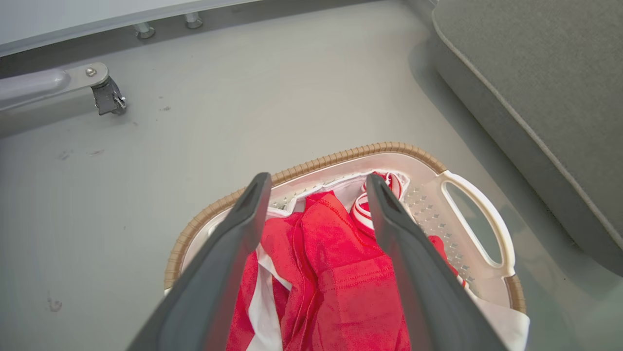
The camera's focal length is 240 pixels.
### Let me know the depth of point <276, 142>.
It's about 42.2 centimeters away.

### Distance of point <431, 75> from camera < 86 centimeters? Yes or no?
Yes.

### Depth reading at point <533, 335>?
It's about 33.3 centimeters away.

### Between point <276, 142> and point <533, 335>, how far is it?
I'd say 50.5 centimeters.

